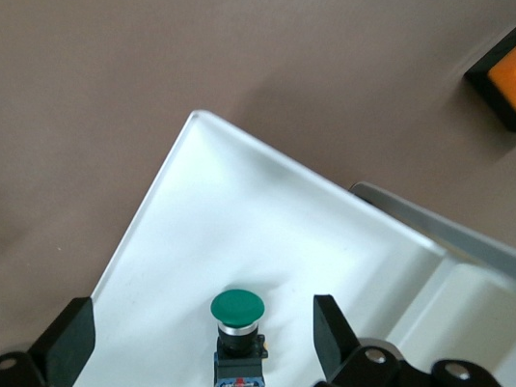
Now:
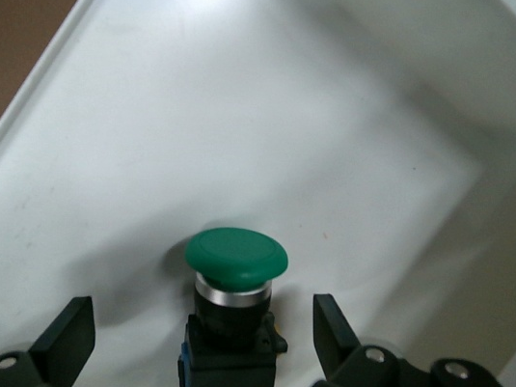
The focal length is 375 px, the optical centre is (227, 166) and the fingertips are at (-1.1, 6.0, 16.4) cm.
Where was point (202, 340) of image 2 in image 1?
[222, 351]
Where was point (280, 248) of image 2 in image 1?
[264, 301]
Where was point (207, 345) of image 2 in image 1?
[225, 353]
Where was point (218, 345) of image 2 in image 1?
[231, 353]
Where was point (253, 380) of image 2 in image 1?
[251, 372]
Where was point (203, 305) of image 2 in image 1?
[222, 334]
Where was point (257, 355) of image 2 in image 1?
[253, 359]
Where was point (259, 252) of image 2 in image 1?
[251, 304]
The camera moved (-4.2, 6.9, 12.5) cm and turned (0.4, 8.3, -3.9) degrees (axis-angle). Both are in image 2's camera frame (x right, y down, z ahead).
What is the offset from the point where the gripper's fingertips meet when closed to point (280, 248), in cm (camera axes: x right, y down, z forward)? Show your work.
In image 1: (264, 301)
Lens distortion: small
With the camera's turn undone = (264, 301) rotated by (-0.4, -8.3, 3.9) degrees = (200, 304)
Parallax in x = 200 - 280 = -80 px
Pixels from centre = 200 - 227 = -27 px
Depth = (focal length × move right - pixels from centre × move ahead) / parallax = (375 × (-4.2) - (-27) × 12.5) / (-80) = (-1575 - (-337.5)) / (-80) = -1237.5 / (-80) = 15.5 cm
Right of the camera = (x - centre x) × depth / focal length = (280 - 227) × 15.5 / 375 = 2.2 cm
Down from the camera = (y - centre y) × depth / focal length = (248 - 166) × 15.5 / 375 = 3.4 cm
Offset = (right, down, depth) - fingertips = (2.2, 3.4, 15.5) - (-1.1, 6.0, 16.4) = (3.3, -2.6, -0.9) cm
Between the fingers? no
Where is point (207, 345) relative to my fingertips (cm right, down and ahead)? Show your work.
In image 1: (225, 353)
Lens distortion: small
With the camera's turn undone = (225, 353) rotated by (-0.4, -8.3, 3.9) degrees = (157, 356)
Parallax in x = 157 - 207 = -50 px
Pixels from centre = 157 - 227 = -70 px
Depth = (focal length × move right - pixels from centre × move ahead) / parallax = (375 × (-4.2) - (-70) × 12.5) / (-50) = (-1575 - (-875)) / (-50) = -700 / (-50) = 14.0 cm
Right of the camera = (x - centre x) × depth / focal length = (207 - 227) × 14.0 / 375 = -0.7 cm
Down from the camera = (y - centre y) × depth / focal length = (345 - 166) × 14.0 / 375 = 6.7 cm
Offset = (right, down, depth) - fingertips = (-0.7, 6.7, 14.0) - (-1.1, 6.0, 16.4) = (0.4, 0.7, -2.4) cm
Between the fingers? yes
